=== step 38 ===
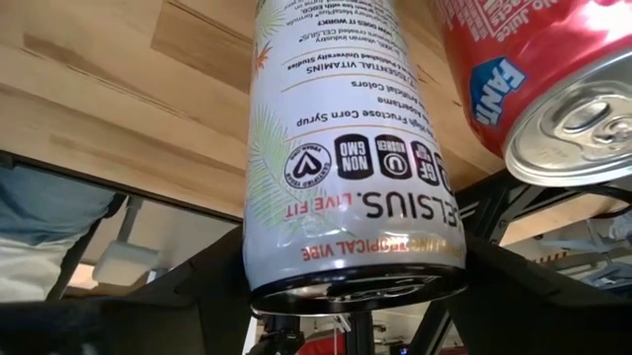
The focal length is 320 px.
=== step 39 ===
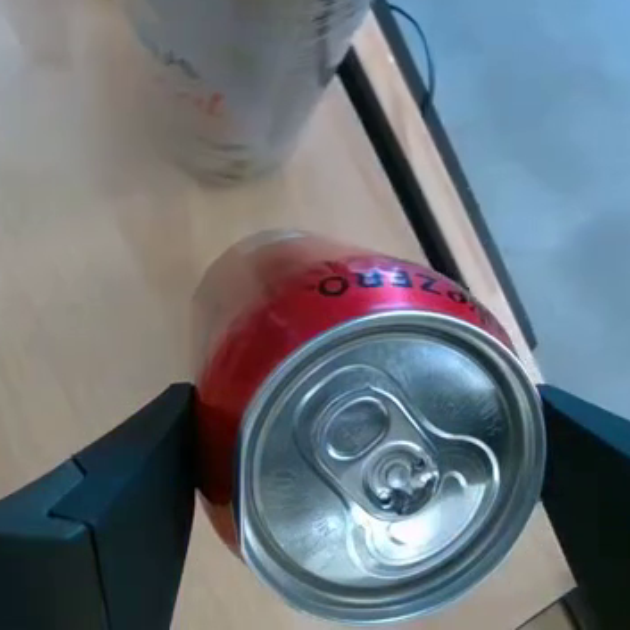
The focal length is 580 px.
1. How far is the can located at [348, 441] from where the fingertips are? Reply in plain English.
Close to 18 millimeters.
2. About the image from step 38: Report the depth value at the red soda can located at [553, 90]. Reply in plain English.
I'd say 74 millimeters.
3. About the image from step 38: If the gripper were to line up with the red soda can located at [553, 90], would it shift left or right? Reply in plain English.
Looks like right.
